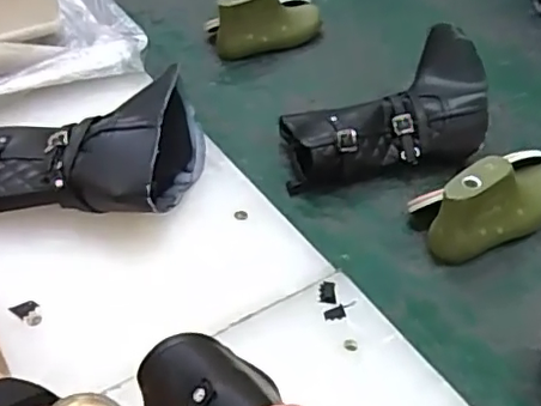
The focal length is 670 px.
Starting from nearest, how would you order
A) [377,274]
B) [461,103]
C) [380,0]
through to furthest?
[377,274]
[461,103]
[380,0]

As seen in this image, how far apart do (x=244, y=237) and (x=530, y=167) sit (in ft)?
0.982

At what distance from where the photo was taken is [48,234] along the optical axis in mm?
553

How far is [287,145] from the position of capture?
69.8cm

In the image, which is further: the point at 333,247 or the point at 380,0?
the point at 380,0

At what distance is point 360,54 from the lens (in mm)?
877

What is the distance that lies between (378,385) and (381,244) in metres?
0.173

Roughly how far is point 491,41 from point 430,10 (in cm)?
12.1

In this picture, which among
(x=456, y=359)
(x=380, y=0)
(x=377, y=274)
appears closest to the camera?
(x=456, y=359)

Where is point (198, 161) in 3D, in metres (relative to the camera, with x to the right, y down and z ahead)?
(-0.067, -0.039, 0.615)

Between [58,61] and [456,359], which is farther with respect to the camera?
[58,61]

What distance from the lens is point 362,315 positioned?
0.506 meters

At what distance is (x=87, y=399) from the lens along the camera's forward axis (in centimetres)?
28.4

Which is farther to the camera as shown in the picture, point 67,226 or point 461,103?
point 461,103

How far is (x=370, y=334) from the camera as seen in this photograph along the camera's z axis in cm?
49.7

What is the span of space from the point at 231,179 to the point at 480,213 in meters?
0.221

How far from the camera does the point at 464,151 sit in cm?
68.4

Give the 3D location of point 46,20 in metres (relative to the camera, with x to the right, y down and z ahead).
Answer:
(-0.246, -0.199, 0.713)

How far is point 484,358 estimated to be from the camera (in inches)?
21.23

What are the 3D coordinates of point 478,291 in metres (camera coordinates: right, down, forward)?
(0.178, 0.075, 0.585)

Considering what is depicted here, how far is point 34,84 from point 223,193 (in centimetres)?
24.1

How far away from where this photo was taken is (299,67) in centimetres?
85.8

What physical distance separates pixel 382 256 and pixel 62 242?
0.281 meters
